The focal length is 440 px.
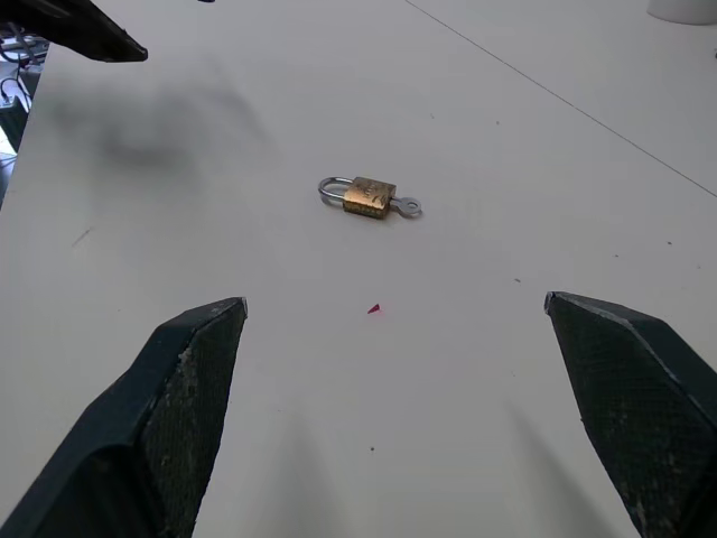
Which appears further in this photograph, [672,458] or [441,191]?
[441,191]

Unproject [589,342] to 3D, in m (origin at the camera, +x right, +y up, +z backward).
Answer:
(0.046, -0.014, -0.085)

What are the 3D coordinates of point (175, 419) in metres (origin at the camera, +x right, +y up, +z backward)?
(-0.027, -0.023, -0.066)

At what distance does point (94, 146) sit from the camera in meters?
0.29

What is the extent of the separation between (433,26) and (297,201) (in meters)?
0.33

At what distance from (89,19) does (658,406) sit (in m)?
0.28

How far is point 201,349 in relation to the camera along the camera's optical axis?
76mm

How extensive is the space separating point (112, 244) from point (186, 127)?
0.12m

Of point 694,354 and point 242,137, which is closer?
point 694,354

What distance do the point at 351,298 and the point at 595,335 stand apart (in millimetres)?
123

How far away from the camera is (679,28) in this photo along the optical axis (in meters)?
0.49

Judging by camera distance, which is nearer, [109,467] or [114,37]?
[109,467]

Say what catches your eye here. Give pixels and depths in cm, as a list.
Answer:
- key (408, 206): 23.8 cm

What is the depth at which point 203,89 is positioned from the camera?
34.0 cm

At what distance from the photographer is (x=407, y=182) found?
0.26m

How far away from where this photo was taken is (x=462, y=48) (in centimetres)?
41.9

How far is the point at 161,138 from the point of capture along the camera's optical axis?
29.3cm

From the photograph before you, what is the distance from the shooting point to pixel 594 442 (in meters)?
0.08
